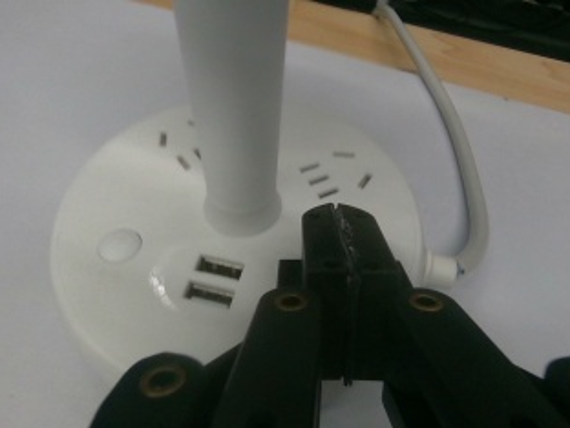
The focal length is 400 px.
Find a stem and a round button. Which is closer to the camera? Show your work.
Stem: pixel (234, 110), depth: about 8.8 cm
Round button: pixel (121, 246), depth: about 11.6 cm
Comparison: 8.8 < 11.6
Closer: stem
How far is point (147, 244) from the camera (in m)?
0.117
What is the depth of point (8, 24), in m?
0.233
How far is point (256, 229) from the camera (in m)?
0.120
